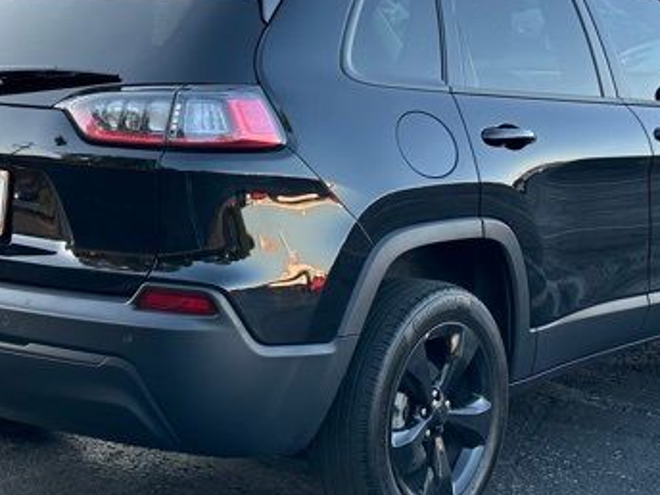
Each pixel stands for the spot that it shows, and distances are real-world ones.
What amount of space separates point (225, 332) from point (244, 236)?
25 cm

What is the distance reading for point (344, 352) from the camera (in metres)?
4.03

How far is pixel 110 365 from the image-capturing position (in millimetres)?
3791

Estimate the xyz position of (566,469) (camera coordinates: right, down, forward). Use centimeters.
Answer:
(80, 74, 514)

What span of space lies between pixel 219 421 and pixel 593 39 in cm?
218

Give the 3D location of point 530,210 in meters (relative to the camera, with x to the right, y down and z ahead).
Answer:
(0.62, -0.12, 4.67)

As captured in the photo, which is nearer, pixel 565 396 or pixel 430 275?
pixel 430 275

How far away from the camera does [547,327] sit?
191 inches

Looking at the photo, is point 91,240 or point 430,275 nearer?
point 91,240

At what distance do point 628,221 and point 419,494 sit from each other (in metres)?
1.37

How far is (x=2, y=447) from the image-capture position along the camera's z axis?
16.8ft

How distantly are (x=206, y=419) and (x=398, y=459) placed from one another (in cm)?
71

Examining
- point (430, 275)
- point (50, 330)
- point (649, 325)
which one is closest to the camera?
point (50, 330)

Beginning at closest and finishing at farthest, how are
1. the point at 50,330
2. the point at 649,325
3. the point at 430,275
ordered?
the point at 50,330
the point at 430,275
the point at 649,325

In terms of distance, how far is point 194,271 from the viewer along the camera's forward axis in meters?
3.78

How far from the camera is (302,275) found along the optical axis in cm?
390

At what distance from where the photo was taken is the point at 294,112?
12.9ft

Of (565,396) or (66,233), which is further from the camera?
(565,396)

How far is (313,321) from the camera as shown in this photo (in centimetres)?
394

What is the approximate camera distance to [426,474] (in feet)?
14.6

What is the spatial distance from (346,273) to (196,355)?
1.59 ft

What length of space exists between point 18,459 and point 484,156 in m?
1.86

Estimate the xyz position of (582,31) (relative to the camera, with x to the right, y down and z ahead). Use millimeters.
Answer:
(871, -745, 5213)
